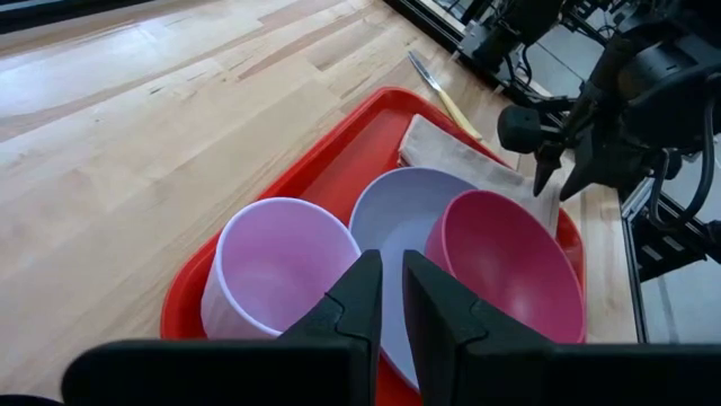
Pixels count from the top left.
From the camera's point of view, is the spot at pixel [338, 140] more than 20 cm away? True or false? True.
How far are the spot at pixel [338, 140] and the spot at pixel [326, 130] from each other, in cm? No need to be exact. approx 3 cm
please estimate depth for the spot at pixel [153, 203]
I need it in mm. I'd say 283 mm.
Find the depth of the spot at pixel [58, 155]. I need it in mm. About 271 mm.
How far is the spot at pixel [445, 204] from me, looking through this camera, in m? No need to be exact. 0.42 m from the camera.
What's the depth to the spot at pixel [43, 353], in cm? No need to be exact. It's 21 cm away.
